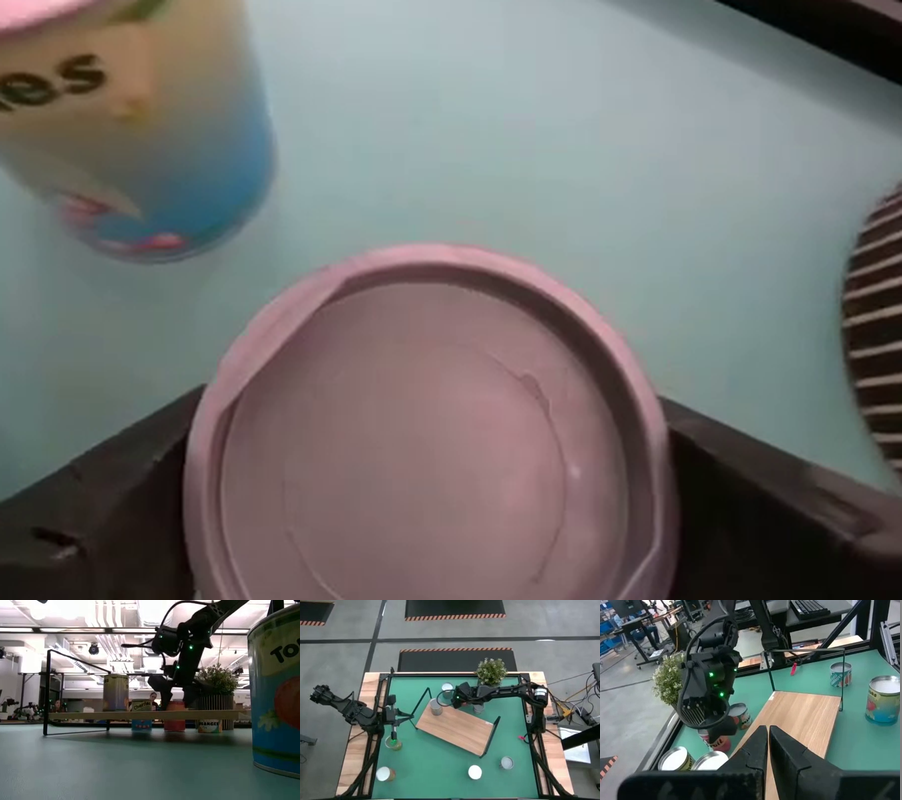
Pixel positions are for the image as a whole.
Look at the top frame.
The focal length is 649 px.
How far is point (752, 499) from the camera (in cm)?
7.2
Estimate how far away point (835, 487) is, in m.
0.069
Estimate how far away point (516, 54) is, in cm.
20.3
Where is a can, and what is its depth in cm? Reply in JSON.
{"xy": [424, 460], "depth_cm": 8.9}
